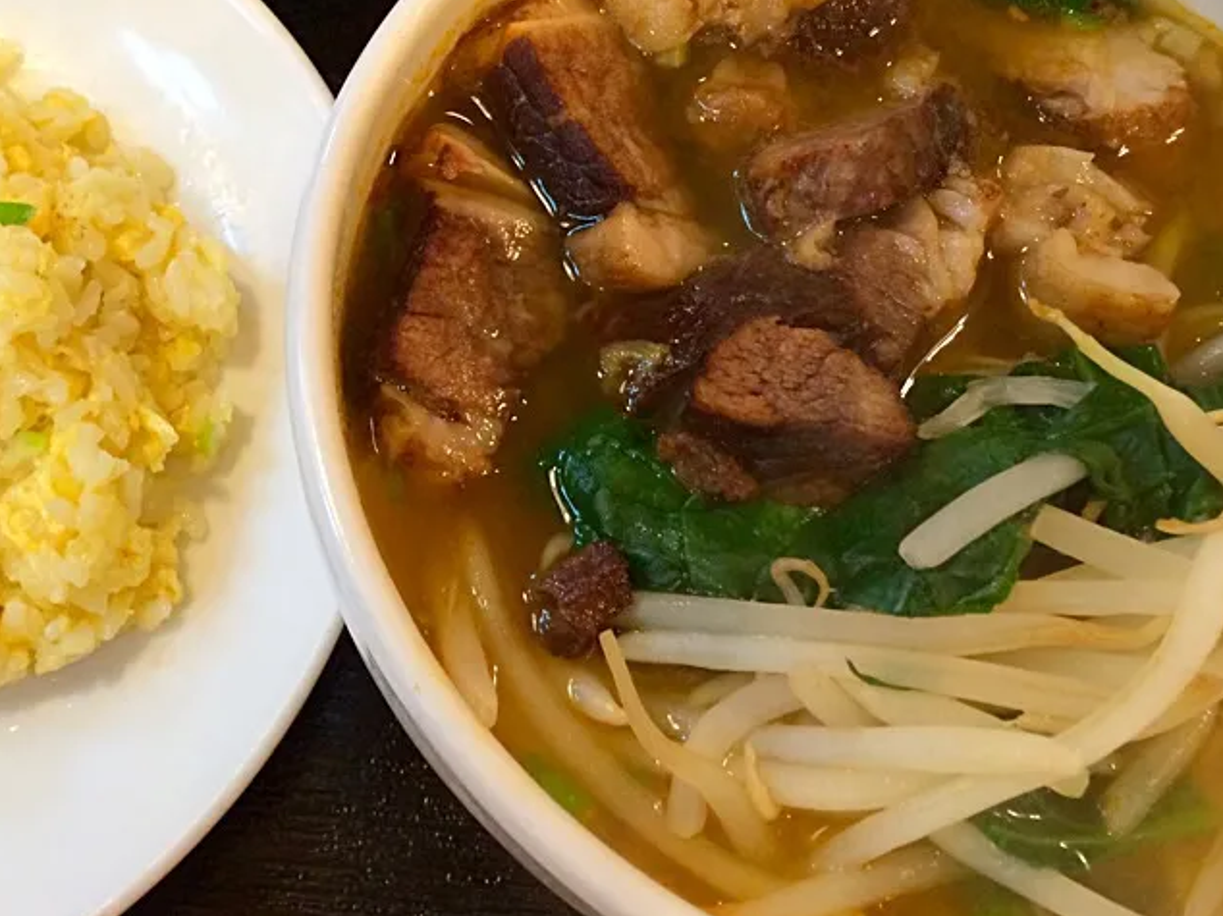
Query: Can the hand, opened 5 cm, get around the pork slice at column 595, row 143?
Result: Yes
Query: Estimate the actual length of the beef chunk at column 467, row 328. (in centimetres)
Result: 5.1 cm
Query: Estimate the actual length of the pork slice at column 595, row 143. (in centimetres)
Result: 5.2 cm
